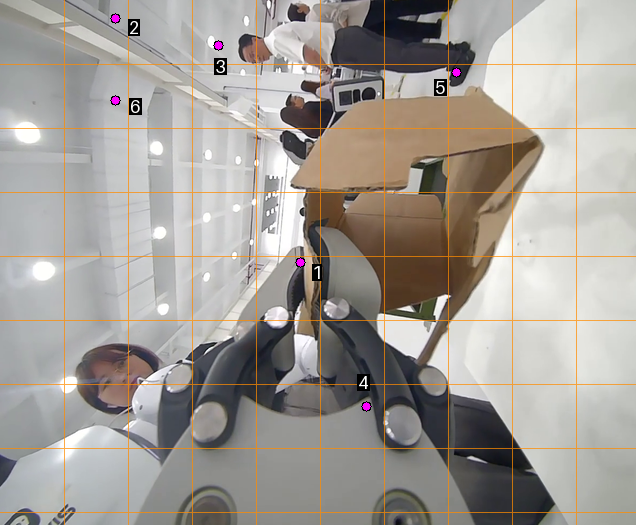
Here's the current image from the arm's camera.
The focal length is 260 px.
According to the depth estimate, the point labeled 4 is 0.06 m from the camera.
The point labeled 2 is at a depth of 3.15 m.
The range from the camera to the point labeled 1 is 0.11 m.
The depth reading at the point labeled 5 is 1.61 m.
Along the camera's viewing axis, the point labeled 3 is 4.97 m out.
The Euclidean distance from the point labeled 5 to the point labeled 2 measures 4.87 m.
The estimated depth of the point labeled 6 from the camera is 3.69 m.
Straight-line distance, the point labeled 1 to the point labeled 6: 5.51 m.
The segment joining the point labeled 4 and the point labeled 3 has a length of 7.18 m.
